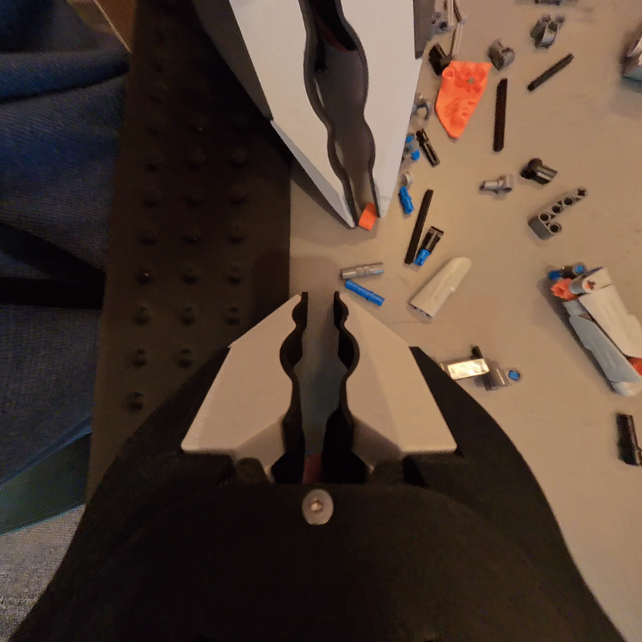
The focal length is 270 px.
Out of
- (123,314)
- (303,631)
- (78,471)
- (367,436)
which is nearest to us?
(303,631)

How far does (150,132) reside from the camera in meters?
0.157

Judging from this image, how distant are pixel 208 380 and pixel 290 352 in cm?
3.0

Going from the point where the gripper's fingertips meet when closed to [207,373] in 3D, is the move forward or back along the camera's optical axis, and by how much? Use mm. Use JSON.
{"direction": "back", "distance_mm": 69}

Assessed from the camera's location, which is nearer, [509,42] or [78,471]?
[509,42]

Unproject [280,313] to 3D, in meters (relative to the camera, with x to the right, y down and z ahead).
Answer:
(-0.017, -0.003, 0.113)

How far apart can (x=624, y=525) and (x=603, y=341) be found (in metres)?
0.093

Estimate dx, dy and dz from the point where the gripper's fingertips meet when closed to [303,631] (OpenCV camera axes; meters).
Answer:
(-0.003, 0.057, -0.116)

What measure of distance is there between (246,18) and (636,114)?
0.226 m

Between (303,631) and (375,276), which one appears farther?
(375,276)

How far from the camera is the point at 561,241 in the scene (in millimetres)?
155

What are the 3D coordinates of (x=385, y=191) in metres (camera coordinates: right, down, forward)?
(0.034, -0.067, 0.141)

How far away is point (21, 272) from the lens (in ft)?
0.401

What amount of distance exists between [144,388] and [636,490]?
0.255m

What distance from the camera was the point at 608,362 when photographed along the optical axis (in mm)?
137

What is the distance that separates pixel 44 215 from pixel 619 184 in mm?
312

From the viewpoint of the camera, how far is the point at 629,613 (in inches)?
5.08

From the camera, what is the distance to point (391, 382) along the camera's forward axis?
81 millimetres

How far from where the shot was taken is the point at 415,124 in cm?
17.1

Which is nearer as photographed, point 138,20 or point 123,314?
point 123,314

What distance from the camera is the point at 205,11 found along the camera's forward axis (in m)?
0.103

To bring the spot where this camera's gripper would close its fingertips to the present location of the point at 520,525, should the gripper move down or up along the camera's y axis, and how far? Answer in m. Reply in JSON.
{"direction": "down", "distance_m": 0.053}

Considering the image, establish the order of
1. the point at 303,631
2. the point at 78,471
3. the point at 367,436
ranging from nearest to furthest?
the point at 303,631
the point at 367,436
the point at 78,471

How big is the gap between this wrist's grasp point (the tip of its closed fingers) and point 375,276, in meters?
0.035

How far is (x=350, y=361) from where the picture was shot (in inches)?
4.11

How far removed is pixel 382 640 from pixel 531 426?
0.150 metres

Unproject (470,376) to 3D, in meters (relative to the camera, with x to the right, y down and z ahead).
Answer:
(0.077, 0.028, 0.139)
